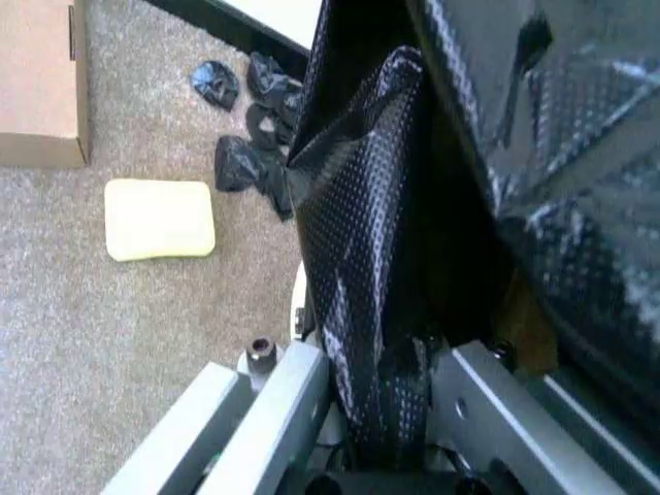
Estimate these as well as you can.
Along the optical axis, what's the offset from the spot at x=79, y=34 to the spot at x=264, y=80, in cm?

Close to 13.1 cm.

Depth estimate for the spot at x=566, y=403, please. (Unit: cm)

About 7.0 cm from the camera.

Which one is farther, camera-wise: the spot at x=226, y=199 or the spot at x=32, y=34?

Probably the spot at x=226, y=199.

